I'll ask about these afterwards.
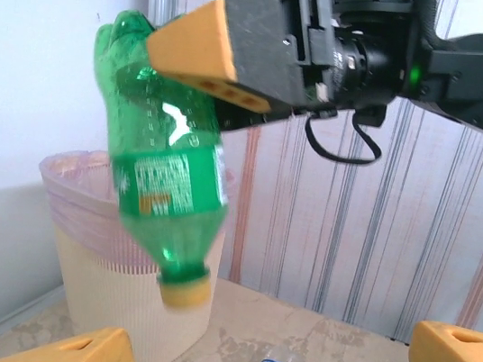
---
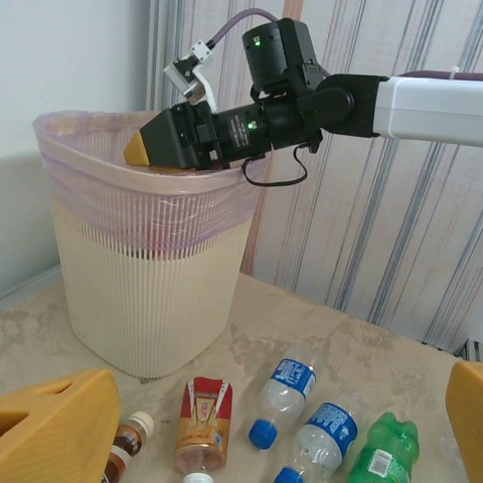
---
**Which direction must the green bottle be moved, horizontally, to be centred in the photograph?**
Left

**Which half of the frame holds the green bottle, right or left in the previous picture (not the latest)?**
Left

